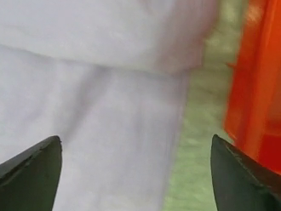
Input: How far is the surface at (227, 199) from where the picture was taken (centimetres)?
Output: 11.6cm
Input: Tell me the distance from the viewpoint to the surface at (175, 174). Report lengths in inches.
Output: 11.7in
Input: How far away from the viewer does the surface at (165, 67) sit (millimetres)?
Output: 274mm
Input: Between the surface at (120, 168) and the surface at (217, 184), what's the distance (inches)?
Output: 6.5in
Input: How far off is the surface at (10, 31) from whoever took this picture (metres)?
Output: 0.252m
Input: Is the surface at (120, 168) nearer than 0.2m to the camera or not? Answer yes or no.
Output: no
